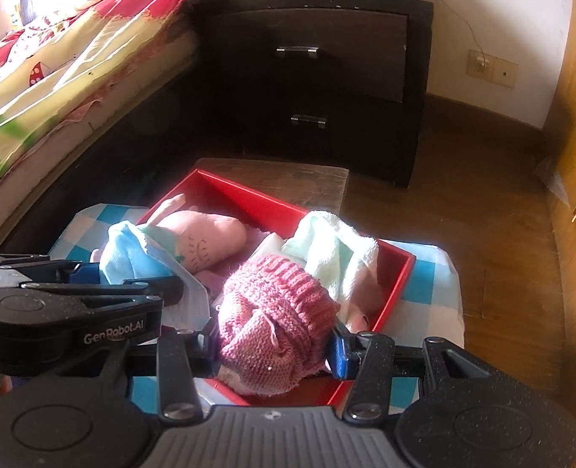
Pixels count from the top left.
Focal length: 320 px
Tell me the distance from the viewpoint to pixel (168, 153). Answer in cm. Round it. 72 cm
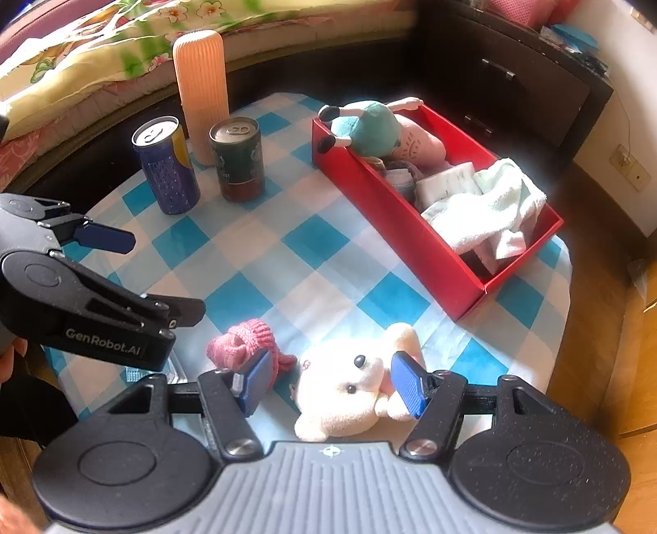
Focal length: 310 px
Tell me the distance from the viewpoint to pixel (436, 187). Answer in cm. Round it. 32 cm
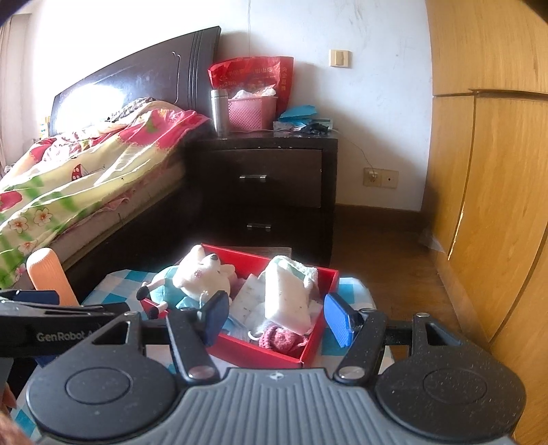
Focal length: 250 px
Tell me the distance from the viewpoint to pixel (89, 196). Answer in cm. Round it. 50 cm
